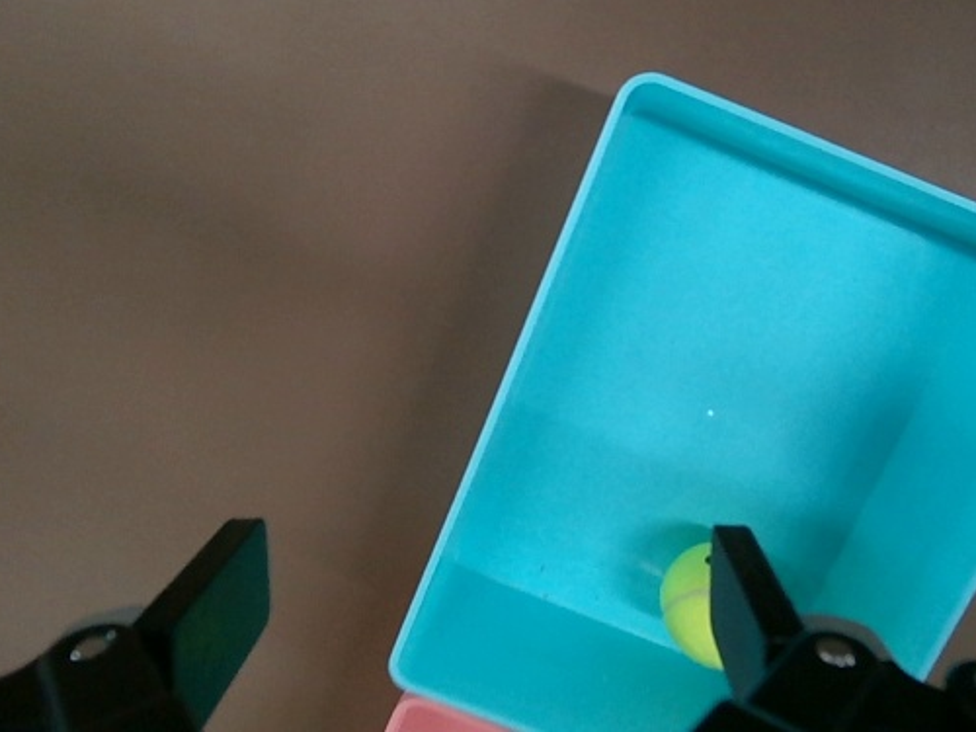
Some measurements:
### Relative to the claw's center line in the wrist camera, how far up or down is the yellow-green tennis ball in cm?
Down: 14.4 centimetres.

### If the gripper moves 40 centimetres in the direction it points, is it still short of the yellow-green tennis ball, or not? Answer yes or no.
No.

### Relative to the gripper, how far over to the left or right is the yellow-green tennis ball in cm?
Right: 9.1 centimetres.

### Fingertips to the blue bin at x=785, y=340: how far in cm?
30.7 centimetres.

